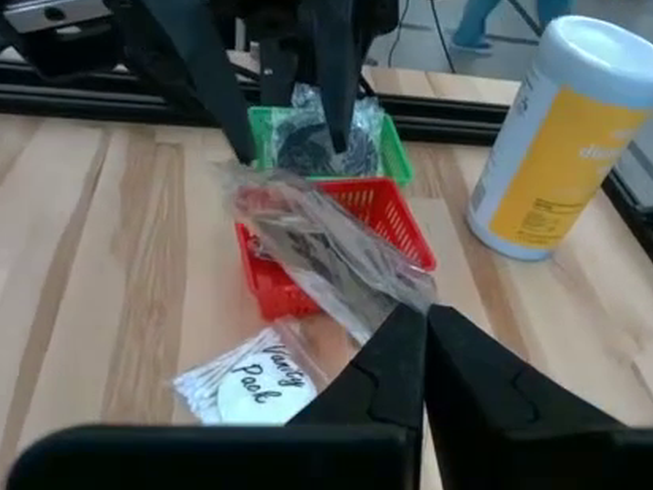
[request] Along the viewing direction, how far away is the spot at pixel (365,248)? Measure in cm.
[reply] 11.3 cm
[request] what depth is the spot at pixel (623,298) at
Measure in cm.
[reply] 49.7 cm
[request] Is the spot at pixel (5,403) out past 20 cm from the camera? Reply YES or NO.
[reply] YES
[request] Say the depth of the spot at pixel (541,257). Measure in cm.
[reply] 51.5 cm
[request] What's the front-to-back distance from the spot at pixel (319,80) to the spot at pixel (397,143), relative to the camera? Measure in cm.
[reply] 37.4 cm
